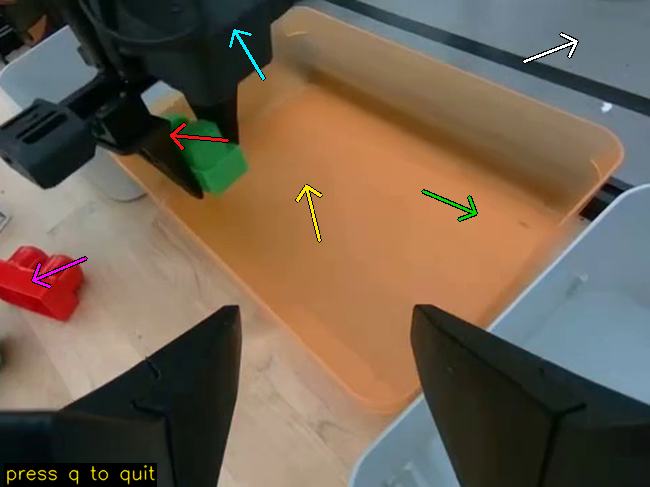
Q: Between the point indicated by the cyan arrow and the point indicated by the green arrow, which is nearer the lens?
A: the point indicated by the cyan arrow
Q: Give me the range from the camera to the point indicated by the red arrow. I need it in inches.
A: about 10.5 inches
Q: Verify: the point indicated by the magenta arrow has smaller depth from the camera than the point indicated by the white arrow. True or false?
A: true
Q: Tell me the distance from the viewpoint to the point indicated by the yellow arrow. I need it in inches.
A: about 12.7 inches
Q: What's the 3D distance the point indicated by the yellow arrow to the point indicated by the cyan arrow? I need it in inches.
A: about 6.0 inches
